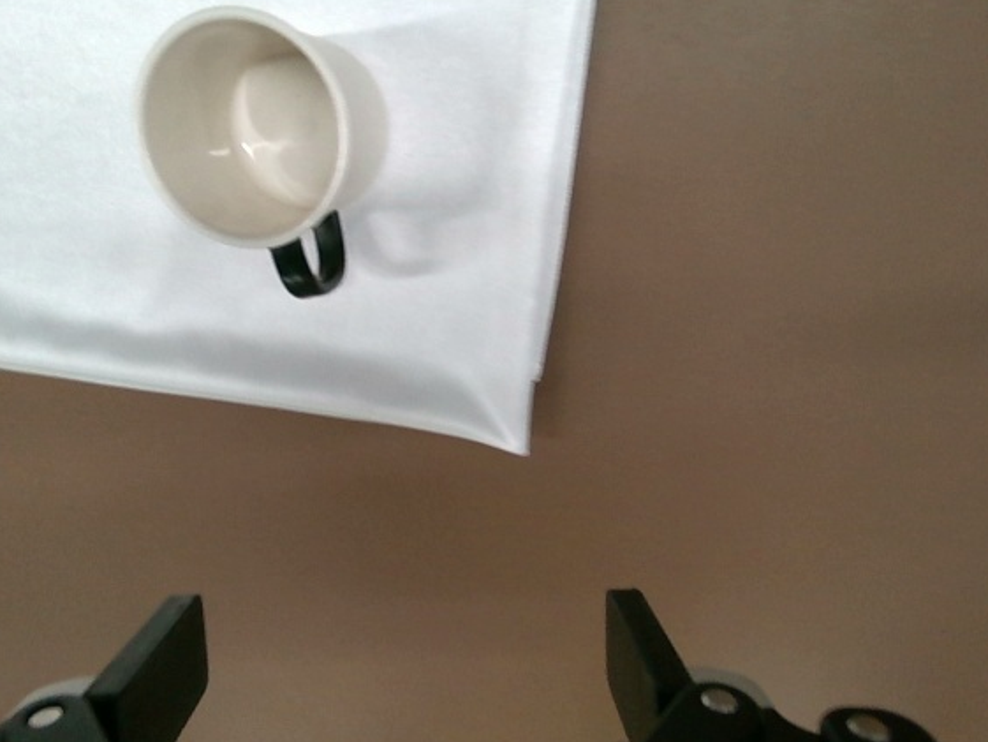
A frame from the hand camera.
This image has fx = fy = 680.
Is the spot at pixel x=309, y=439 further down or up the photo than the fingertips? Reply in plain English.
The spot at pixel x=309, y=439 is further up in the photo.
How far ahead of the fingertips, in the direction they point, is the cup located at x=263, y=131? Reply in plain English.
The remaining forward travel before the fingers are even with the cup located at x=263, y=131 is 22 centimeters.
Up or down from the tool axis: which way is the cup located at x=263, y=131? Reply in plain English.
In the gripper frame, pointing straight at the cup located at x=263, y=131 requires the gripper to move up.
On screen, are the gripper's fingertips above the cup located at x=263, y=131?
No.
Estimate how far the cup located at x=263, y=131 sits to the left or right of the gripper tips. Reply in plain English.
The arm's lateral step to align the jaws with the cup located at x=263, y=131 is 9 centimeters left.
